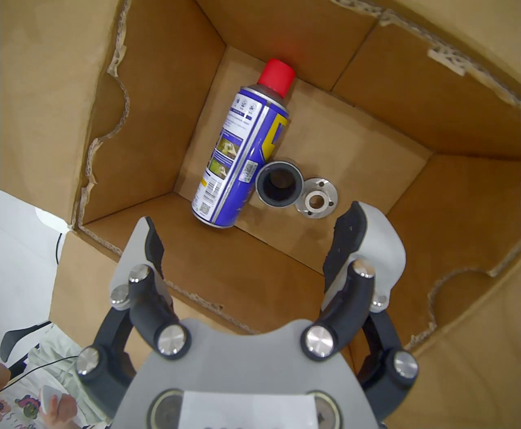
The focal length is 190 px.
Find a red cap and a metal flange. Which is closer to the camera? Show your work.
Red cap: pixel (276, 78), depth ≈ 19.4 cm
Metal flange: pixel (317, 198), depth ≈ 26.3 cm
Comparison: 19.4 < 26.3
Closer to the camera: red cap
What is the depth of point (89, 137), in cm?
14.3
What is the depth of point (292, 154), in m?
0.26
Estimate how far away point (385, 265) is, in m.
0.07
